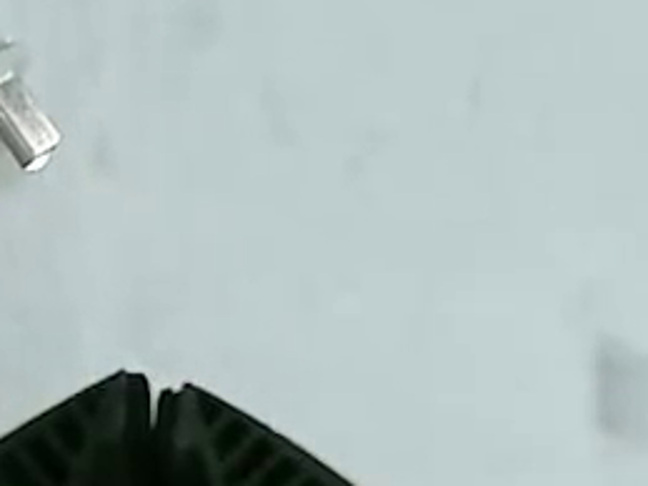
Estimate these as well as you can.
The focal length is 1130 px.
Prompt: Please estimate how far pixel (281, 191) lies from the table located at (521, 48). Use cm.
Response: 5.8 centimeters

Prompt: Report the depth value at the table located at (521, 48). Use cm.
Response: 24.1 centimeters

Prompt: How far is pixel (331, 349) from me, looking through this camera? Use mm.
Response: 241 millimeters

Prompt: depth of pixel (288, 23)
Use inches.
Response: 9.0 inches

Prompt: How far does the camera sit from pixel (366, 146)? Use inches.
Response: 9.3 inches

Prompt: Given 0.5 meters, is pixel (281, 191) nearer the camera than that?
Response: yes

